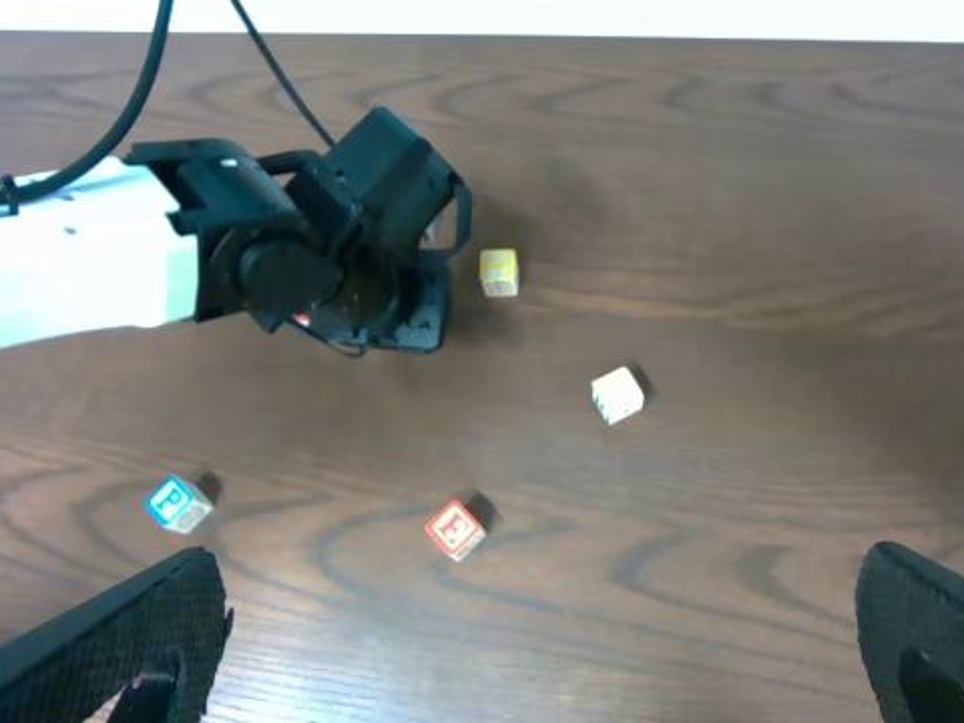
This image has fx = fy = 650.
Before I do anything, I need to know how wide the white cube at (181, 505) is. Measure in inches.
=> 1.5 in
